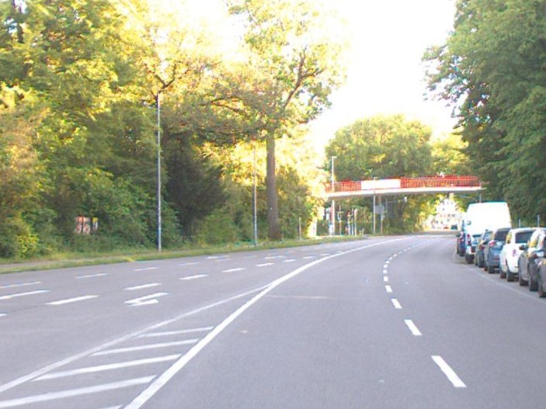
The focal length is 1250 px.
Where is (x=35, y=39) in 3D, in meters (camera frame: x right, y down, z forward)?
(-10.45, -6.90, 56.09)

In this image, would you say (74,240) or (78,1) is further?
(78,1)

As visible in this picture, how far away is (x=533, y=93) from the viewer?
5611cm

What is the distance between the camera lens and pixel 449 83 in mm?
72417

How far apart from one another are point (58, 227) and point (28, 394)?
46.9 meters

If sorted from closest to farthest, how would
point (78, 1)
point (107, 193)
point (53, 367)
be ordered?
1. point (53, 367)
2. point (107, 193)
3. point (78, 1)

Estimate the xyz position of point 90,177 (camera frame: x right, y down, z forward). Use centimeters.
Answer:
(-837, -120, 5835)

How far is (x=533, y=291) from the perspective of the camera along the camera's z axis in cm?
3057

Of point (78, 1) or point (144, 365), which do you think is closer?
point (144, 365)

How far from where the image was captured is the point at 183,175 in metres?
79.6

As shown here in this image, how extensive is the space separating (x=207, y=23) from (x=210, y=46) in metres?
1.43

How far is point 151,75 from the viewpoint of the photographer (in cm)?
7281

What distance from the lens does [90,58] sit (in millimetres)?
59534

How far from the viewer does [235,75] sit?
7459cm

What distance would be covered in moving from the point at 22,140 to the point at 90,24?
13.0 m

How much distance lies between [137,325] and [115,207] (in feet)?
148

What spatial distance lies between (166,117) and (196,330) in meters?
52.4

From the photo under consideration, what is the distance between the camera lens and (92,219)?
63490mm

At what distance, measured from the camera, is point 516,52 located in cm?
5766

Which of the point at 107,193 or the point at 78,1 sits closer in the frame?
the point at 107,193

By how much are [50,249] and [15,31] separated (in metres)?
11.6

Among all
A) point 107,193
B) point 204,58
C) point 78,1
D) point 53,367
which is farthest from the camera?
point 204,58

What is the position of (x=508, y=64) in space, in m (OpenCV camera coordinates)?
(10.90, -6.20, 57.73)
